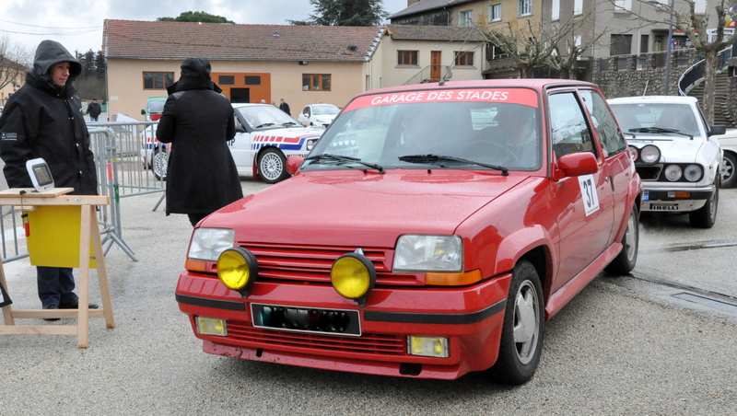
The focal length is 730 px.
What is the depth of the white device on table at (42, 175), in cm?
465.6
